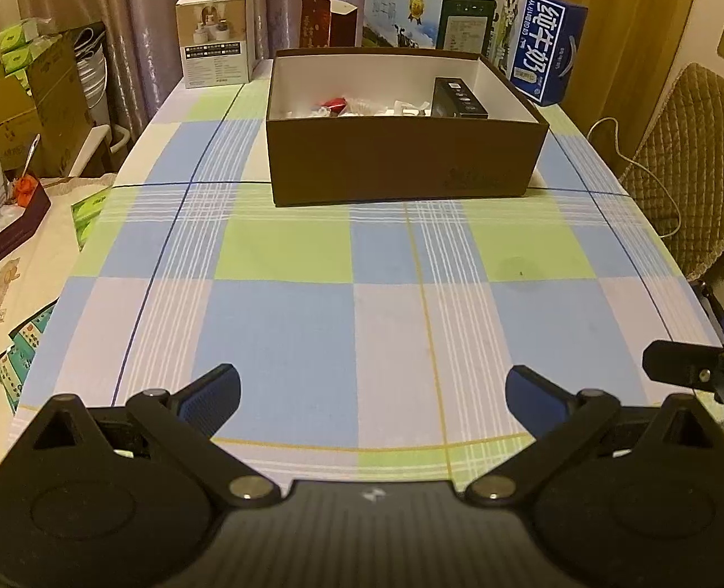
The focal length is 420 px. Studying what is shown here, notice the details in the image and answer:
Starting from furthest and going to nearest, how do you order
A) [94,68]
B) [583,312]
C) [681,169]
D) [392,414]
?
[94,68], [681,169], [583,312], [392,414]

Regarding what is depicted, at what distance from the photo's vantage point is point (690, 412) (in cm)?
7.0

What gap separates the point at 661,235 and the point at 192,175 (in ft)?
3.556

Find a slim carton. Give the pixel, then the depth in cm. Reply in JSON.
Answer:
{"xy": [459, 97], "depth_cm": 54.4}

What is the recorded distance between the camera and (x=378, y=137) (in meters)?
0.433

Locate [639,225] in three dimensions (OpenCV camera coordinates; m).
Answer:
(0.416, -0.097, 0.514)

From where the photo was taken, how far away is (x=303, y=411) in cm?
33.2

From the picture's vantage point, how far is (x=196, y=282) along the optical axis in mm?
412

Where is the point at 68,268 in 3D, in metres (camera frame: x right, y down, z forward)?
(-0.647, -0.045, 0.744)

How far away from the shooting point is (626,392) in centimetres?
34.4

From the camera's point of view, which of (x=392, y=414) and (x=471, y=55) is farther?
(x=471, y=55)

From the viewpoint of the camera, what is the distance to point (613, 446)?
0.079 m

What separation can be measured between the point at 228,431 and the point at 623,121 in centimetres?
121.7

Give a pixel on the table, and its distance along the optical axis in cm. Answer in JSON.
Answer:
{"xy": [330, 316], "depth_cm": 39.5}

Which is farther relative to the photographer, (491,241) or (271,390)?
(491,241)

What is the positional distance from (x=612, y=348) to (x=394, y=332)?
236 mm

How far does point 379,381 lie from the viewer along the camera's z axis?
0.353 m

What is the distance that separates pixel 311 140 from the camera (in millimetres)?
425

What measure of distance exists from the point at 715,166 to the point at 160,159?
1142 mm
